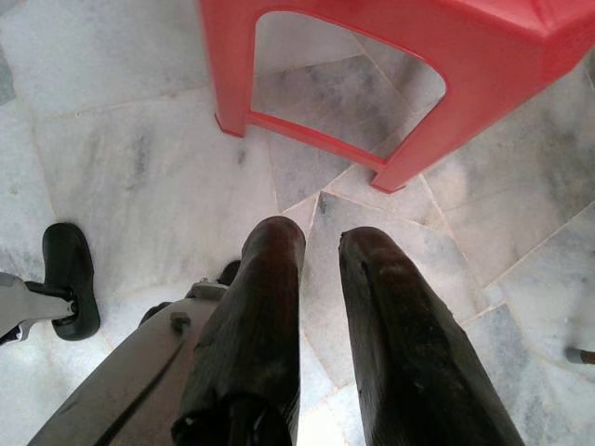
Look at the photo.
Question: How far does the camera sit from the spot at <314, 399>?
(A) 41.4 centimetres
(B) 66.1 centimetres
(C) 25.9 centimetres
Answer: (B) 66.1 centimetres

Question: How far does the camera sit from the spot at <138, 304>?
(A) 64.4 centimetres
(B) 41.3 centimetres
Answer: (A) 64.4 centimetres

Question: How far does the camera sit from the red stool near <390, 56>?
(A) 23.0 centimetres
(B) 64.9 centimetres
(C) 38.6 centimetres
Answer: (B) 64.9 centimetres

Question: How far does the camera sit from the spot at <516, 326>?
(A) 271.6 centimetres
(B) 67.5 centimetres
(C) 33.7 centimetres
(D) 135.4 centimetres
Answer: (B) 67.5 centimetres

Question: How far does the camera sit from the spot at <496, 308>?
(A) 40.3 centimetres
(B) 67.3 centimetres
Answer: (B) 67.3 centimetres

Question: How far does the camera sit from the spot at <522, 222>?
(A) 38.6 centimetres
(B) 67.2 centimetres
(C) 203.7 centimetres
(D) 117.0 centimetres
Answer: (B) 67.2 centimetres

